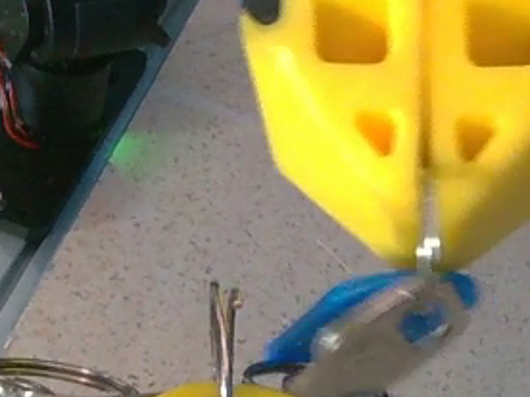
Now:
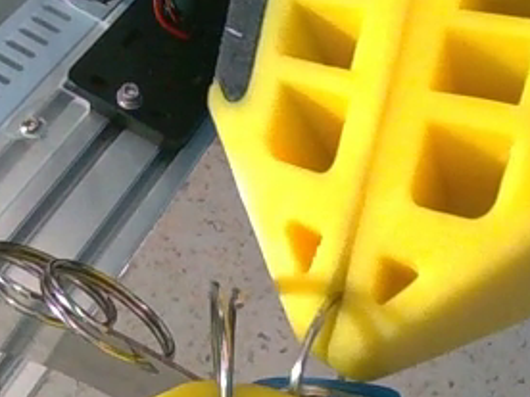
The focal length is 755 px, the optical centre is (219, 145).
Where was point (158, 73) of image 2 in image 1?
[16, 179]
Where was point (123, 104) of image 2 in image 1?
out of view
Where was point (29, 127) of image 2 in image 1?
out of view
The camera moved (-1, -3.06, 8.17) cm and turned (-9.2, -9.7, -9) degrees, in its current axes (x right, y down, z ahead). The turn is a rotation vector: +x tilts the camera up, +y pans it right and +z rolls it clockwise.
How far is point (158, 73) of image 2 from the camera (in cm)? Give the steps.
Same point in image 1: (16, 179)
Lens distortion: small
With the camera's turn undone = (16, 179) rotated by (9.2, 9.7, 9) degrees = (154, 37)
Parallax in y = 37 - 73 = -36 px
Pixels from centre = 37 - 145 = -108 px
Depth = (focal length · move down - pixels from centre · move ahead) / parallax = (755 · (-3.06) - (-108) · 8.17) / (-36) = (-2310.3 - (-882.36)) / (-36) = -1427.94 / (-36) = 39.7 cm
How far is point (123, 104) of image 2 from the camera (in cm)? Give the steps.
Same point in image 1: out of view, so can't triangulate
Depth by eye ≈ 37.4 cm
